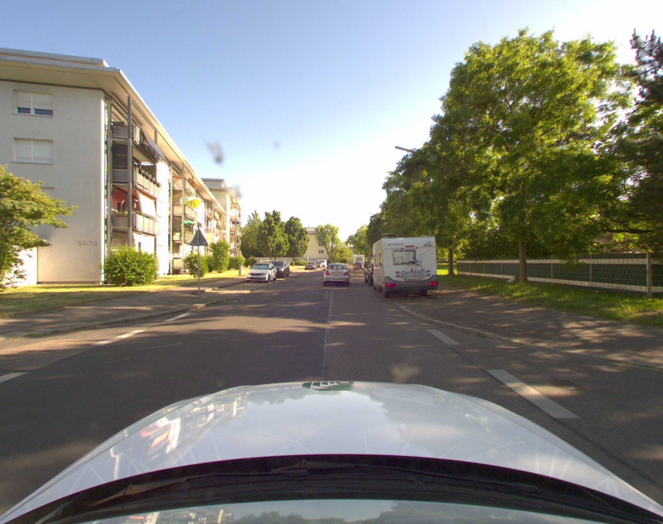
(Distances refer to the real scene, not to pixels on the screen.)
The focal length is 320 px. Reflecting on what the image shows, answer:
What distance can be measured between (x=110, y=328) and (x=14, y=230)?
237 inches

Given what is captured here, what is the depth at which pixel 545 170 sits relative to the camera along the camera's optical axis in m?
11.9

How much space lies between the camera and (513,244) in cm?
1893

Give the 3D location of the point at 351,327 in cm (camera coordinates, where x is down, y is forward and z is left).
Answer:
(150, 744, -45)

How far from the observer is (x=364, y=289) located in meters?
18.3

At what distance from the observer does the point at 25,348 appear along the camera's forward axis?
5772 mm

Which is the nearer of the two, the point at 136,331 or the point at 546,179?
the point at 136,331

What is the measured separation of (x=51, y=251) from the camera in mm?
18253

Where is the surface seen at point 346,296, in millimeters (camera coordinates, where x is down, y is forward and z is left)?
(1528, 14289, -630)

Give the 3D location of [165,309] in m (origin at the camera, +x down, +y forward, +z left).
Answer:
(1.53, 10.22, 5.41)

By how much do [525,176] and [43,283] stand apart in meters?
26.3

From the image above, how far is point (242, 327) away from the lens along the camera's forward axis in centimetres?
730

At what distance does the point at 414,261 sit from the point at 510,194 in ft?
22.2

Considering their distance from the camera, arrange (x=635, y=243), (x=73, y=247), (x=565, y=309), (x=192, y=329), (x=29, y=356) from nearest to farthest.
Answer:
1. (x=29, y=356)
2. (x=192, y=329)
3. (x=565, y=309)
4. (x=635, y=243)
5. (x=73, y=247)

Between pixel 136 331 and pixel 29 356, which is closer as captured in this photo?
pixel 29 356

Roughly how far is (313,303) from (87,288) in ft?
39.8

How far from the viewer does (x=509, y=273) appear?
69.3 ft

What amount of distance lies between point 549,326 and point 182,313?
9.96 m

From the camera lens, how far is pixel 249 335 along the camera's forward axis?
656cm

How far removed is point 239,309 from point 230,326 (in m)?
3.01

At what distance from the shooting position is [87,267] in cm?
1872

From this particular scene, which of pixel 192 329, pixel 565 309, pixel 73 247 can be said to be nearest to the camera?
pixel 192 329

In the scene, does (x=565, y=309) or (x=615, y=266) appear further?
(x=615, y=266)
